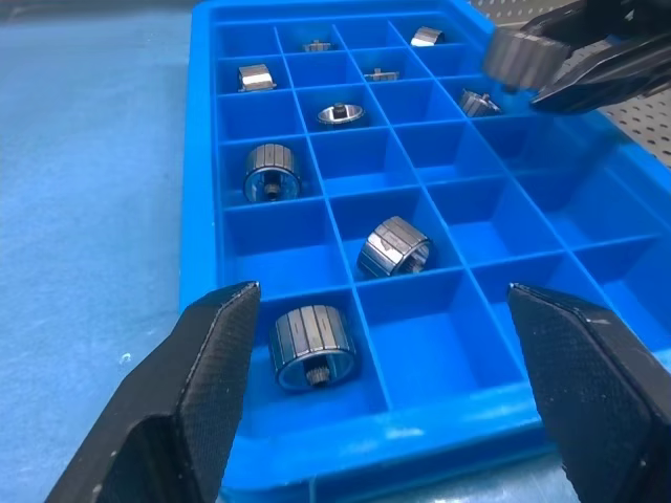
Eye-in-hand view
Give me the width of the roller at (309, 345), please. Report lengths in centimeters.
Roughly 3.3 centimeters
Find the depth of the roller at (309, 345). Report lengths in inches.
Roughly 6.2 inches
